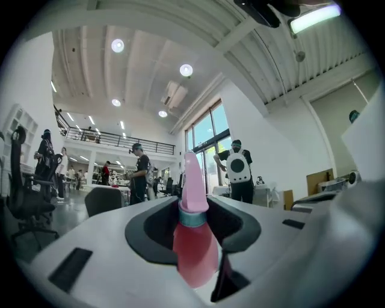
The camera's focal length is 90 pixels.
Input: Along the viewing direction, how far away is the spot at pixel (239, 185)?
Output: roughly 1.17 metres
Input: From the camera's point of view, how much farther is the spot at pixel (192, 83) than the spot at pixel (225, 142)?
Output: roughly 0.62 metres
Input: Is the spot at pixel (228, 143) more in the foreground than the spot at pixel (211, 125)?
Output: yep
